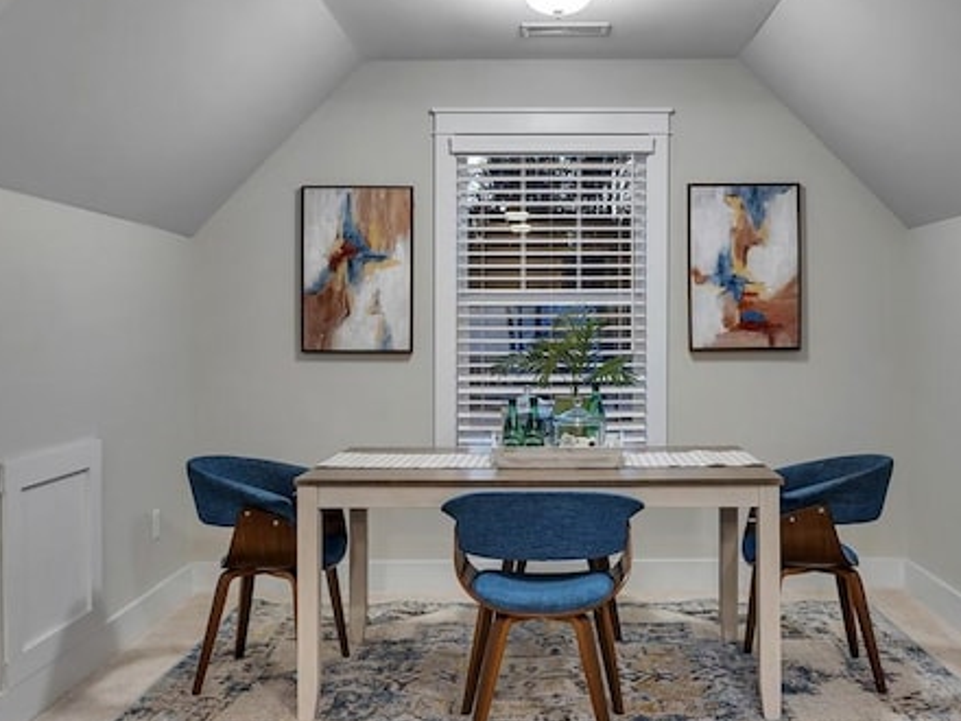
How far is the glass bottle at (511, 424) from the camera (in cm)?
356.2
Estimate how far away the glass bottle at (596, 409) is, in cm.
360.4
